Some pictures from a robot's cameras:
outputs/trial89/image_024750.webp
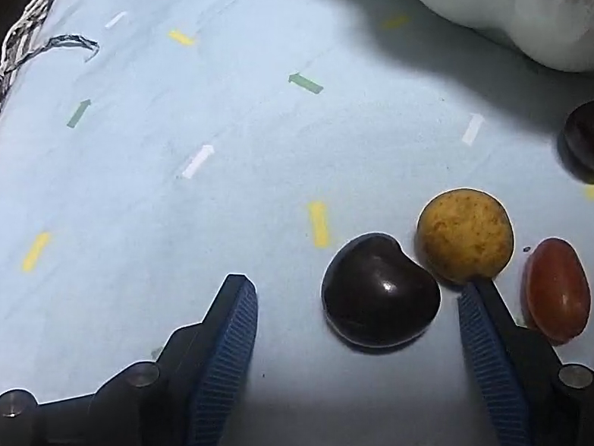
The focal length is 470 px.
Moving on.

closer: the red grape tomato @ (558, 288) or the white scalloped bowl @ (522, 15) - The red grape tomato
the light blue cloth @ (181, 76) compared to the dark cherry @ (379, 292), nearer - The dark cherry
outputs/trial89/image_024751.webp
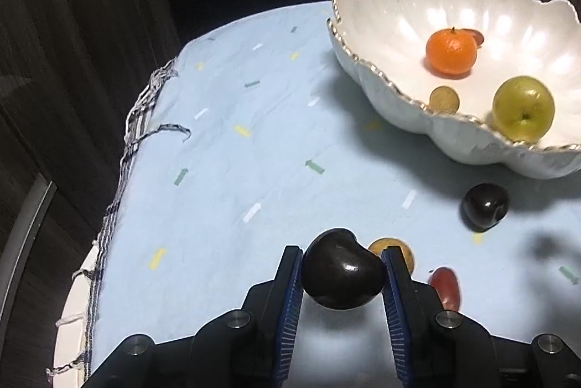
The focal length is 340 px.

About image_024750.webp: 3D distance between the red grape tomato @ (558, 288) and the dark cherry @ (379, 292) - 0.048 meters
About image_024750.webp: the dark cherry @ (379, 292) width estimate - 0.029 meters
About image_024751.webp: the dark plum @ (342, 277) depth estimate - 0.103 meters
